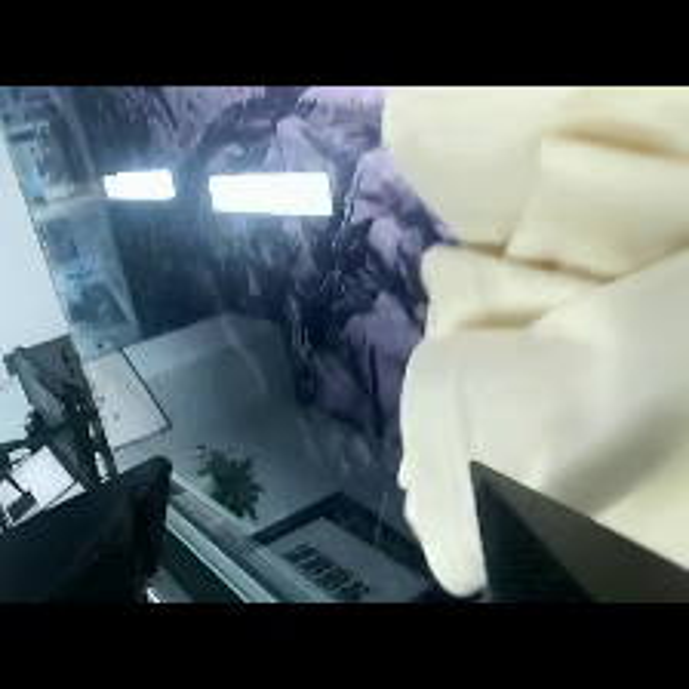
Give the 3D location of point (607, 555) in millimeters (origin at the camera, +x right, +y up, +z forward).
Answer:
(51, -28, 116)

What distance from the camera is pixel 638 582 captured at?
10.7 cm

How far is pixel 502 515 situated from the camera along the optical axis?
0.482 feet

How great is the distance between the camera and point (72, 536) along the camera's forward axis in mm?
114

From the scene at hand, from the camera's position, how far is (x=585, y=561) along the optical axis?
11.6 centimetres

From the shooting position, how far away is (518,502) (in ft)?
0.47

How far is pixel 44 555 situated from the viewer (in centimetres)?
10.6

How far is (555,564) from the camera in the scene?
12.5 centimetres

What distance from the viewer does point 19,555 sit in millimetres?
106

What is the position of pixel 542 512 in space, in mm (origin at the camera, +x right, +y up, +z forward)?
(47, -25, 137)

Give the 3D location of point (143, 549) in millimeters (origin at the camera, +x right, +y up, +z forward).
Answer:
(-32, -34, 146)

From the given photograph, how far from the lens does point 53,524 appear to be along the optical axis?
0.12m
